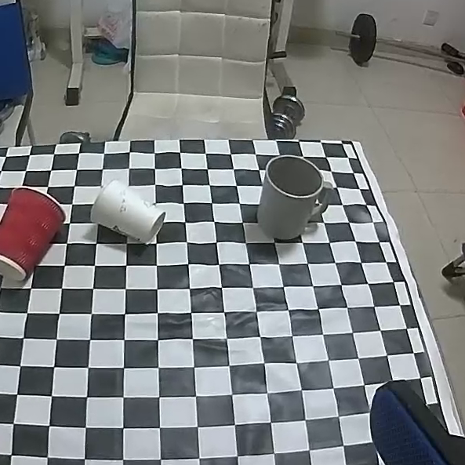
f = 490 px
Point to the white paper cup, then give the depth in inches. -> (128, 213), 26.6 inches
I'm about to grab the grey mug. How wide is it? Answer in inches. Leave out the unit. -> 3.3
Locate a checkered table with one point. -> (158, 380)
